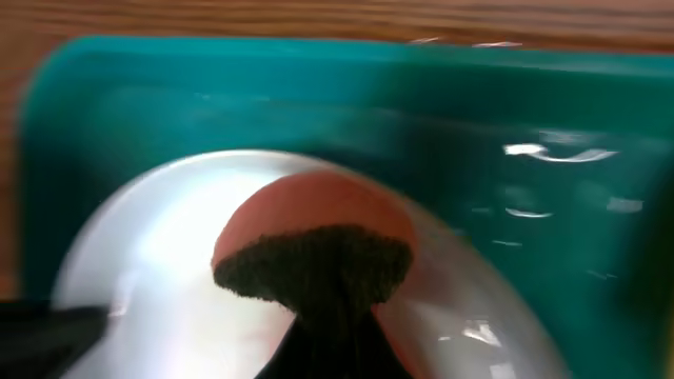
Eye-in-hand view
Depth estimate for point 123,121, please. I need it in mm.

about 142 mm

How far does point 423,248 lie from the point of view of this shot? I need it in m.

about 0.101 m

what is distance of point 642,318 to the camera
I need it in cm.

about 9.2 cm

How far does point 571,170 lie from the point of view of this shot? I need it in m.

about 0.095 m

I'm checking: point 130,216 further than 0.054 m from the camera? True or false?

true

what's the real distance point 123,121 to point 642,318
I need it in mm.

about 190 mm

